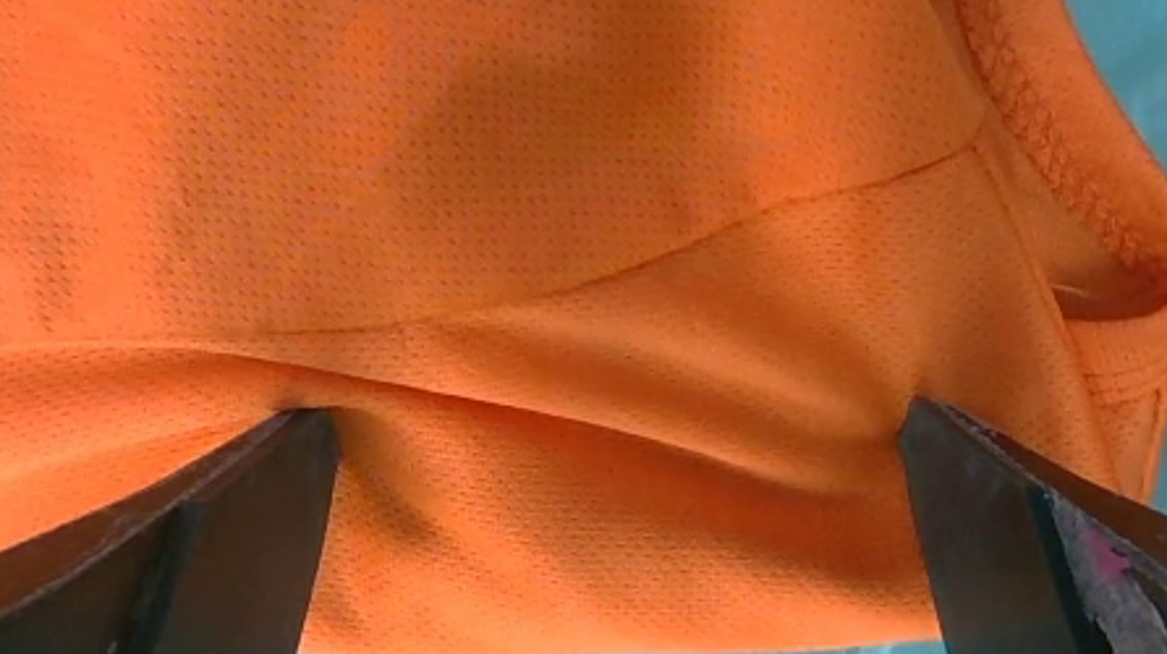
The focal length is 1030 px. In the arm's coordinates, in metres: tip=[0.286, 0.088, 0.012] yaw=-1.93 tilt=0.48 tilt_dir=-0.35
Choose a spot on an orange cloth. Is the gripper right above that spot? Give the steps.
Orange cloth: at (422, 43)
Spot straight below the gripper: (617, 425)
Gap right in the picture ≈ -0.023 m
Gap up in the picture ≈ 0.055 m
Picture right, in the arm's axes = (cos(yaw), sin(yaw)) = (cos(-1.93), sin(-1.93)) = (-0.352, -0.936)
Picture up, in the arm's axes = (-sin(yaw), cos(yaw)) = (0.936, -0.352)
Move = gap right × picture right + gap up × picture up = -0.023 × (-0.352, -0.936) + 0.055 × (0.936, -0.352) = (0.060, 0.002) m
Goal = tip + move = (0.286, 0.088) + (0.060, 0.002) = (0.346, 0.090) m
Length of the move = √(0.060² + 0.002²) = 0.060 m
Lined up (within 0.02 m)? 0.060 ≥ 0.02, so no
